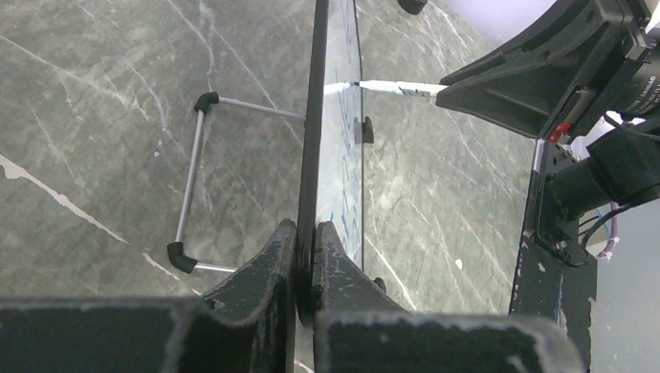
Of the spot at pixel x=110, y=139 and the spot at pixel x=378, y=39, which is a longer way from the camera? the spot at pixel x=378, y=39
Which lies at the greater depth: the spot at pixel x=70, y=127 or the spot at pixel x=471, y=18? the spot at pixel x=471, y=18
I'm trying to figure out if the spot at pixel x=542, y=52 or the spot at pixel x=429, y=8 is closer to the camera. Which? the spot at pixel x=542, y=52
From the camera, how far is the spot at pixel x=536, y=104? Round it. 29 centimetres
